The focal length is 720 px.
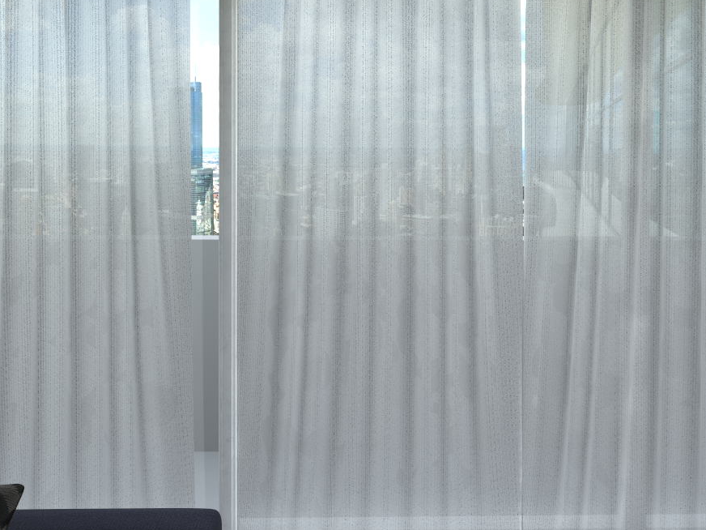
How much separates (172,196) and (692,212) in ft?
6.65

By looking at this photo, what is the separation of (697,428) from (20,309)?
8.81 feet

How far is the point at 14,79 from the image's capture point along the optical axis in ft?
8.80

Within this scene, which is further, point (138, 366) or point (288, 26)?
point (138, 366)

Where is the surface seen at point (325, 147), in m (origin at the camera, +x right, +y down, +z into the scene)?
(-0.11, -0.46, 2.77)

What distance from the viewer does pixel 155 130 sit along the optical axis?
2.73 m

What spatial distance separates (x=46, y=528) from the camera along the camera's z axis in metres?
2.28

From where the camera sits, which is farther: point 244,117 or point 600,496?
point 600,496

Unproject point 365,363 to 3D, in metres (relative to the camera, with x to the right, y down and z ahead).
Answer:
(0.05, 0.38, 2.83)

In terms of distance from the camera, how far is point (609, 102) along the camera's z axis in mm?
2779

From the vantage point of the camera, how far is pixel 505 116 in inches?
108

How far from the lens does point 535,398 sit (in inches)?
114

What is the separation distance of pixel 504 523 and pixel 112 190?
2.02 metres

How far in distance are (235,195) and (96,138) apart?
584 mm

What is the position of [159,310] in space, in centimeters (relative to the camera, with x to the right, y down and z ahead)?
(-77, 18, 287)

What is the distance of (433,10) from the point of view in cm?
271

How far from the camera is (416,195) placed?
274 cm

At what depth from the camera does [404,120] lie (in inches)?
106

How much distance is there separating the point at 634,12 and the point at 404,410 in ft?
5.80

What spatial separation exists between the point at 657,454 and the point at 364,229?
57.3 inches
